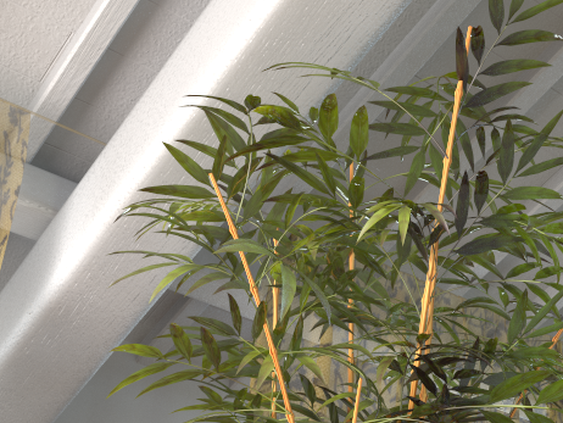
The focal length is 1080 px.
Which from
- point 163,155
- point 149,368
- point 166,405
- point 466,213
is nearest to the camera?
point 149,368

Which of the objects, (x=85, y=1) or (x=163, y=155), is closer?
(x=163, y=155)

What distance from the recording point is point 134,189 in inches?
115

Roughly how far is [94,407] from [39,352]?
31.2 inches

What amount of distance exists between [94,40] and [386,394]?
6.28 m

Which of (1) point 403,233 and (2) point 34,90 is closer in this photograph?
(1) point 403,233

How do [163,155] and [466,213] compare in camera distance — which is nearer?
[466,213]

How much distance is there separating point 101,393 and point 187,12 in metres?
1.56

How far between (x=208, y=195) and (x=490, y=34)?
1.40 meters

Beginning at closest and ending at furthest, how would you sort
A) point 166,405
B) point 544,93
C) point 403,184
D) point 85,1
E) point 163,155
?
point 163,155 < point 85,1 < point 544,93 < point 403,184 < point 166,405

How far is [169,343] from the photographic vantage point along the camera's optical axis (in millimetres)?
4139

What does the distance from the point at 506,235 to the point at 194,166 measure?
69 cm

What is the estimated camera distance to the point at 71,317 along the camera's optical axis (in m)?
3.22

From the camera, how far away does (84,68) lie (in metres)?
3.26

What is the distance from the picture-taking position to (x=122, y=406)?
4105 mm

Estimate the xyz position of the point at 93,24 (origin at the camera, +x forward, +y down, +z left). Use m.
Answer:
(3.16, -0.52, 0.53)

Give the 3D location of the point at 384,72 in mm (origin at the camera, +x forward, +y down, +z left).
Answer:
(3422, -433, -324)

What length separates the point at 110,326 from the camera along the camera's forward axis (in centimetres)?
327

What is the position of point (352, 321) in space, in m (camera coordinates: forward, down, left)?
(2.21, 0.23, -0.15)

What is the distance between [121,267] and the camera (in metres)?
3.11

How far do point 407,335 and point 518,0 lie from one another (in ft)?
2.45

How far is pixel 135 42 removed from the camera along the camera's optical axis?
3292 millimetres

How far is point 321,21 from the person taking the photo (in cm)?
263
